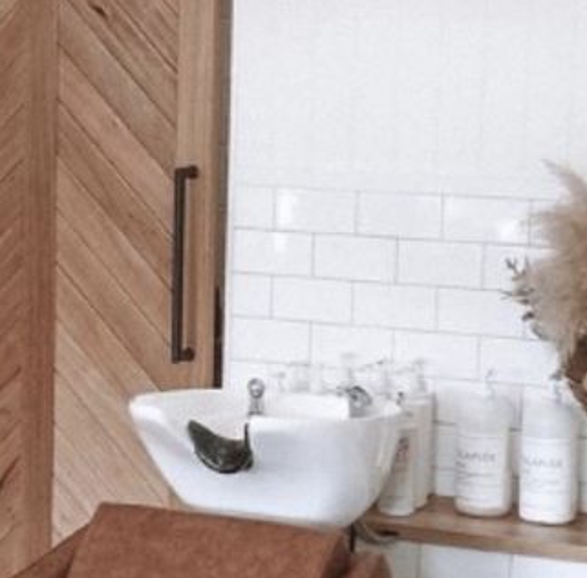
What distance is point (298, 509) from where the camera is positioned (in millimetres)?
4471

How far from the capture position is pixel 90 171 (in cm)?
551

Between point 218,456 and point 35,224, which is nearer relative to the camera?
point 218,456

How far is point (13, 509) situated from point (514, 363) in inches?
58.2

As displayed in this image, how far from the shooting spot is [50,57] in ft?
18.2

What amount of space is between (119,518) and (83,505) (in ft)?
3.94

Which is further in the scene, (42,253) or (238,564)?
(42,253)

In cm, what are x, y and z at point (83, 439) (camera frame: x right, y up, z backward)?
(-52, -37, -560)

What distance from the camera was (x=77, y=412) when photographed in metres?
5.59

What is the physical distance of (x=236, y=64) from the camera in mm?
5079

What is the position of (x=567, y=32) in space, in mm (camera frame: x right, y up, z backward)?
(566, 530, -4774)

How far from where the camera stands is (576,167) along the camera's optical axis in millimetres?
4789

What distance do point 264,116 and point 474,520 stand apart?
1.01m

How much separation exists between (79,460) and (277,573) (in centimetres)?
144

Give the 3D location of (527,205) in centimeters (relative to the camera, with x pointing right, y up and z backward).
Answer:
(49, 17, -484)

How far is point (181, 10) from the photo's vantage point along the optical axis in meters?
5.34

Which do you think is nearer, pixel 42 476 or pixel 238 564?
pixel 238 564

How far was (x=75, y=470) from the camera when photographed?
561cm

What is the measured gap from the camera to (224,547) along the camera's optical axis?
4323 mm

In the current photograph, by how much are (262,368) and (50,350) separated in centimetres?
74

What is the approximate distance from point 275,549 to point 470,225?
96 centimetres
